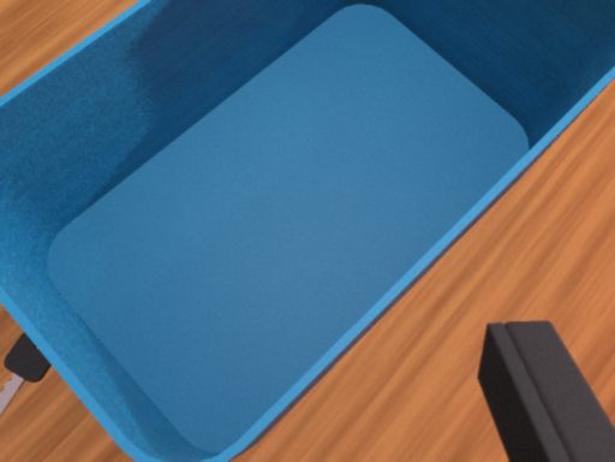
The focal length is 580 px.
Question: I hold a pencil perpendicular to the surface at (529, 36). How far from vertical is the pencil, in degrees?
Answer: 90 degrees

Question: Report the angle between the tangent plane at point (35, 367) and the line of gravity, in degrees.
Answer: 90 degrees

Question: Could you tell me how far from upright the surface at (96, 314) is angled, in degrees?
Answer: 90 degrees

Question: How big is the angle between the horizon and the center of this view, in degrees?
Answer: 71 degrees

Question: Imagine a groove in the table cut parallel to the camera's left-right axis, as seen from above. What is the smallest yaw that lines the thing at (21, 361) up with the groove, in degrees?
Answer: 62 degrees

